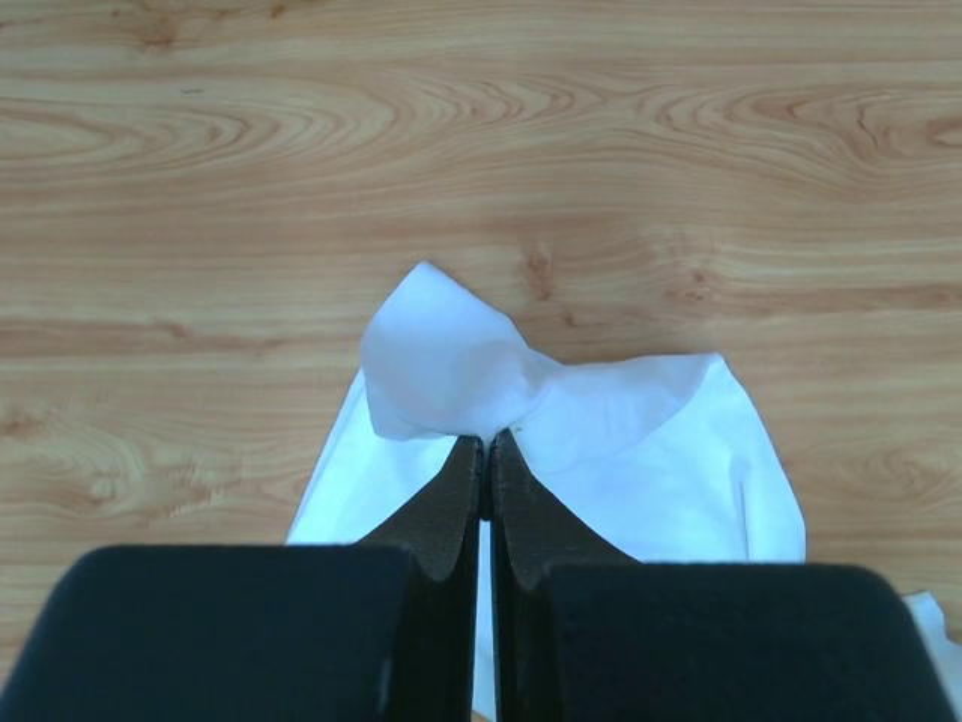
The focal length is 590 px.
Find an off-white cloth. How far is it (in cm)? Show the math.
Pixel: (653, 444)
Endpoints: (344, 402), (761, 423)
Size in pixels = √((761 - 344)² + (423 - 402)²) = 418 px
True size ≈ 23.6 cm
Distance = focal length × true size / size in pixels = 590 × 23.6 / 418 = 33.3 cm
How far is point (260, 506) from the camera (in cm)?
33.6
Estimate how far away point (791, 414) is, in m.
0.335
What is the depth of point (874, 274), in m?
0.333
